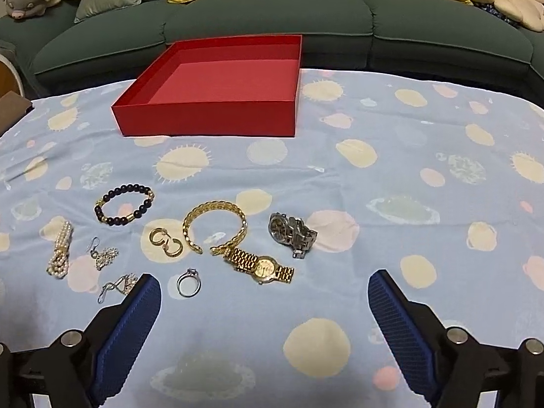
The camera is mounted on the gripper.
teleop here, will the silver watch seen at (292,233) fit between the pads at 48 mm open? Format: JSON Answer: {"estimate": true}
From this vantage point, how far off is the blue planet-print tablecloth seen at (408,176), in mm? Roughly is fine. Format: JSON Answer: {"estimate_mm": 299}
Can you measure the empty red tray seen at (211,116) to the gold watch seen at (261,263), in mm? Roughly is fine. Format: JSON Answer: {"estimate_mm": 193}
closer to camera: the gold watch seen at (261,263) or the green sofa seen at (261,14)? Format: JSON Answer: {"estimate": "gold watch"}
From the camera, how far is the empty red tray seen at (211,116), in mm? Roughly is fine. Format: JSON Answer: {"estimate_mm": 352}
